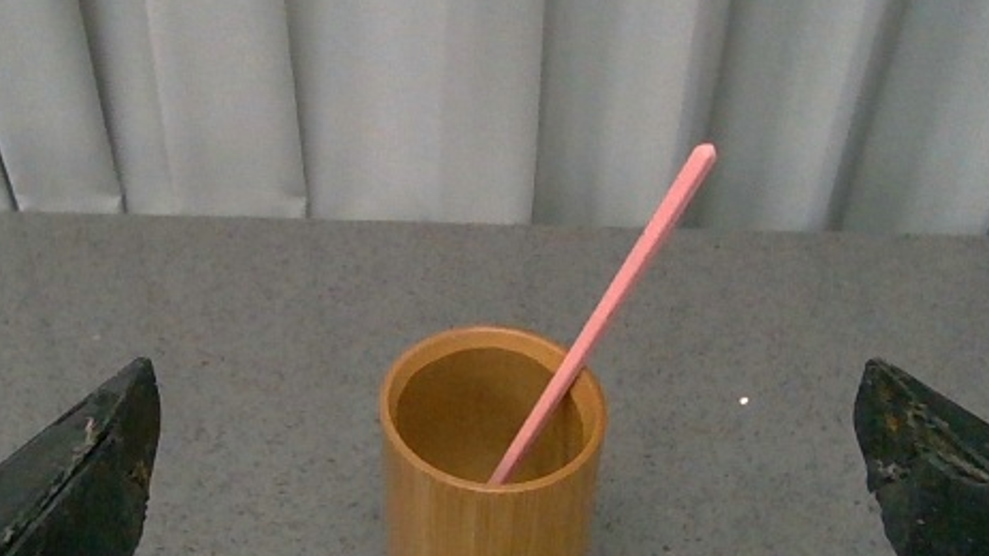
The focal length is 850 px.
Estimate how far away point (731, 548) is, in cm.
40.1
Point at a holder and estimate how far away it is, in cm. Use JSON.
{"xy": [490, 533], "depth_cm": 28.6}
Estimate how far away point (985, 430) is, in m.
0.08
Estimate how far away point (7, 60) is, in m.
0.57
